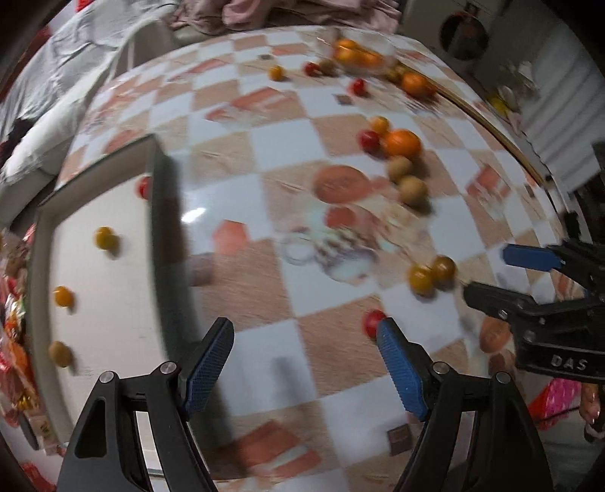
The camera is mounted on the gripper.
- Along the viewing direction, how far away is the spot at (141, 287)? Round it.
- ~16cm
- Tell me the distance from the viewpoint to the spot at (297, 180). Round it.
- ~19cm
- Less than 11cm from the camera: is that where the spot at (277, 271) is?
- no
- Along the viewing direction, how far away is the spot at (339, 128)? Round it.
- ~22cm
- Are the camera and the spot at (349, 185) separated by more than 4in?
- yes
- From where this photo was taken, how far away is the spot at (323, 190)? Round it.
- ~19cm
